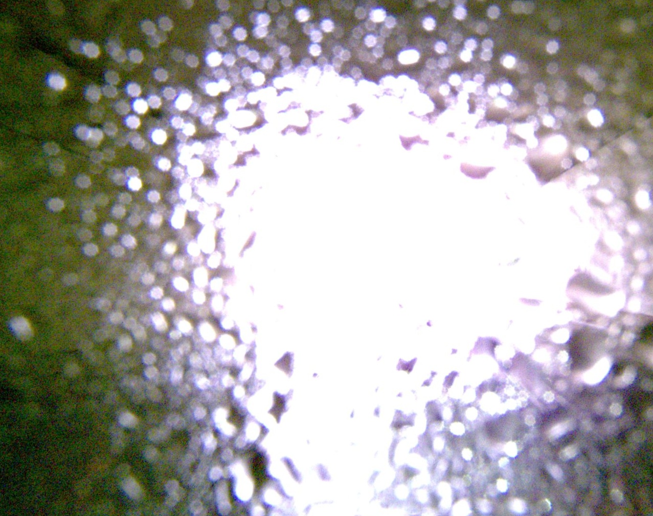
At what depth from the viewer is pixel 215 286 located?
16224 millimetres

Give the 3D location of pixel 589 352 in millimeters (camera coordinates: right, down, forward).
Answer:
(5502, 1955, 8753)

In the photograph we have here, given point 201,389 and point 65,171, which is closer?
point 201,389

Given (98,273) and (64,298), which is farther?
(98,273)

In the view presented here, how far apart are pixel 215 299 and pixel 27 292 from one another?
24.5 ft

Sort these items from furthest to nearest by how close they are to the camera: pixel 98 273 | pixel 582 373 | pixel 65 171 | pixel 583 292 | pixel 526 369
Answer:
pixel 583 292 → pixel 98 273 → pixel 65 171 → pixel 526 369 → pixel 582 373

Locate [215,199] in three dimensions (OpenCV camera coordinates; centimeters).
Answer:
(-341, -187, 1644)

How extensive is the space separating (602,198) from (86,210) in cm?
1682

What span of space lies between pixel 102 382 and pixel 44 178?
13.1 feet

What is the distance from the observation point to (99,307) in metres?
10.7

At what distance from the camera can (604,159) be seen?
1650cm

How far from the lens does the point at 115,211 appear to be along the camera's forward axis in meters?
11.4

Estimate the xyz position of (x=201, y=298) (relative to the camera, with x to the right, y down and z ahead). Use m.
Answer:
(-3.62, 1.29, 15.34)

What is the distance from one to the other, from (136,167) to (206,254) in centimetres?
410

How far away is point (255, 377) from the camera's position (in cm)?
763

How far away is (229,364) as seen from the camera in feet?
29.0

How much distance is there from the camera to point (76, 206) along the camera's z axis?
10191 millimetres

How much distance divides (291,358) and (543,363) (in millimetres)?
4753

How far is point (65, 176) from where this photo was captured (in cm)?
998

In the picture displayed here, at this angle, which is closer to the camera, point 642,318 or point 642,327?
point 642,327

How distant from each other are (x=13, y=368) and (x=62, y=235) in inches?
99.8

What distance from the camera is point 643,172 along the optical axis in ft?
44.3

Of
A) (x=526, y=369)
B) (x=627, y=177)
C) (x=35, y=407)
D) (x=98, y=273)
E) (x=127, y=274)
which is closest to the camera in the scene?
(x=35, y=407)
